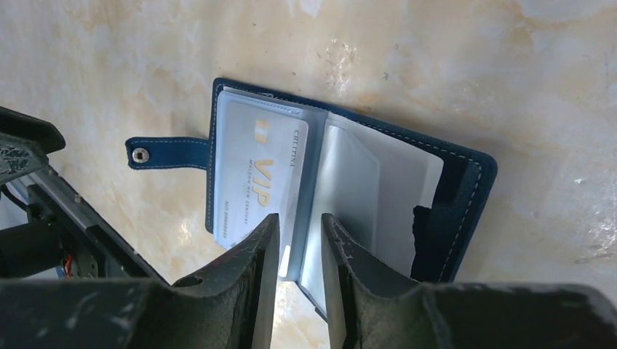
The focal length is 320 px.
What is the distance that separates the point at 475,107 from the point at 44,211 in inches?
20.08

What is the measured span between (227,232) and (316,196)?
6.8 cm

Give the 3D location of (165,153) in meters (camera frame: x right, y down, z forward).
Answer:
(-0.089, -0.014, 0.194)

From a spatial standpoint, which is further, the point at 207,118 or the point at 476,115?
the point at 207,118

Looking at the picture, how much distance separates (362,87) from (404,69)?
2.0 cm

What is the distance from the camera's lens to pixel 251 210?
173mm

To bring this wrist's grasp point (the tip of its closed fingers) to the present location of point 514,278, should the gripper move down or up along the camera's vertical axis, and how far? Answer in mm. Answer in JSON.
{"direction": "down", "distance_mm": 19}

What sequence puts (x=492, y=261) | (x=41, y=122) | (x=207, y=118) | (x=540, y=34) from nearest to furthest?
(x=540, y=34)
(x=492, y=261)
(x=41, y=122)
(x=207, y=118)

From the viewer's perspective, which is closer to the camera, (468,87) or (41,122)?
(468,87)

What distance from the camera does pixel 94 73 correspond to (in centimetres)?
27.5

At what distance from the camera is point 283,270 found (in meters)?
0.17

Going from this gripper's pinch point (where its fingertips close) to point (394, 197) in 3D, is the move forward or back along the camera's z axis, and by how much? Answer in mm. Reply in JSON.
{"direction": "back", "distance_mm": 26}

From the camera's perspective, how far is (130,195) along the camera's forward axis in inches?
11.23

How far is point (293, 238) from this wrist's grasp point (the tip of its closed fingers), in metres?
0.01

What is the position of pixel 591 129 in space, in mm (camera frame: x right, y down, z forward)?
(90, -15, 98)

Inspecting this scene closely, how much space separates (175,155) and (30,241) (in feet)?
0.98

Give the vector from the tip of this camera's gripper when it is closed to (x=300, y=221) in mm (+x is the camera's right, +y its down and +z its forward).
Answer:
(0, 2, 8)

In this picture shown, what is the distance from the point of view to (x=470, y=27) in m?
0.11

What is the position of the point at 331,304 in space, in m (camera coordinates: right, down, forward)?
(0.007, 0.041, 0.101)

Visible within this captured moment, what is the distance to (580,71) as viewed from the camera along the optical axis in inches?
3.82

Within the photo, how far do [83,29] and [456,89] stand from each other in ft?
1.01

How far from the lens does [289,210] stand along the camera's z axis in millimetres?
156

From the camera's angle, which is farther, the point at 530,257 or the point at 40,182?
the point at 40,182

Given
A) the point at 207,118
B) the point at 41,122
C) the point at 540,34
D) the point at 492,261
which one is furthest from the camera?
the point at 207,118

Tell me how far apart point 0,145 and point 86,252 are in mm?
283

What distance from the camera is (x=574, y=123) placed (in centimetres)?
10.1

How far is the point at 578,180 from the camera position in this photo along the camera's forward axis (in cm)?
10.3
